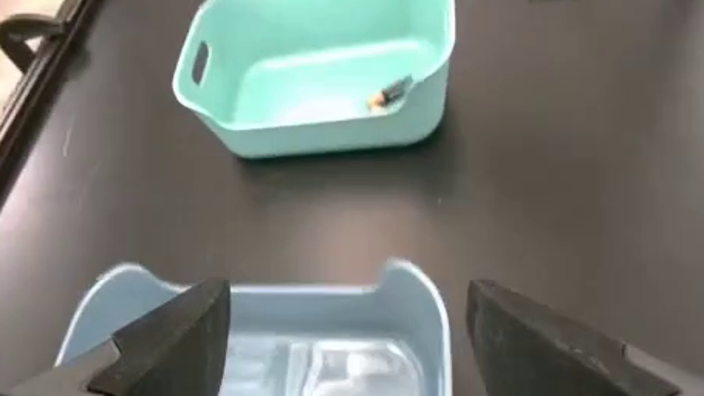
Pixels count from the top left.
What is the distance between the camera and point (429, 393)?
Point (429, 393) sits about 11.2 inches away.
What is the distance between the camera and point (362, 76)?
Point (362, 76) sits about 18.3 inches away.
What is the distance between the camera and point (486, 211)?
Point (486, 211) sits about 14.1 inches away.
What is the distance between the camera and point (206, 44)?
Point (206, 44) sits about 17.4 inches away.
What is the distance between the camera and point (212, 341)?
Point (212, 341) sits about 3.4 inches away.
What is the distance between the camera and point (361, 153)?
Point (361, 153) sits about 16.3 inches away.
